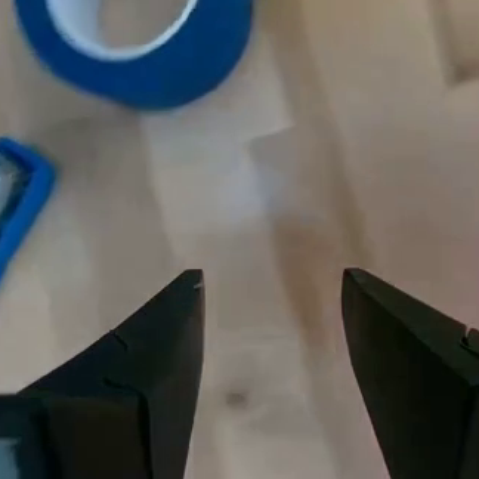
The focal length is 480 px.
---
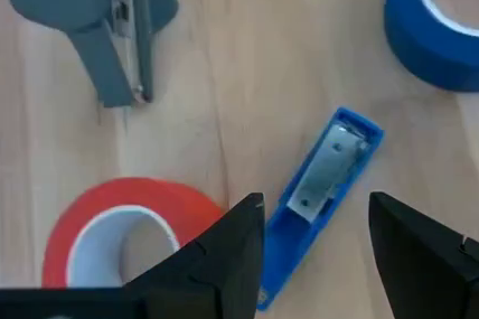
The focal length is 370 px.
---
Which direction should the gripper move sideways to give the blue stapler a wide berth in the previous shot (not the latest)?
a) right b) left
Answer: a
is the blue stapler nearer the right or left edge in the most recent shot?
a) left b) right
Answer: b
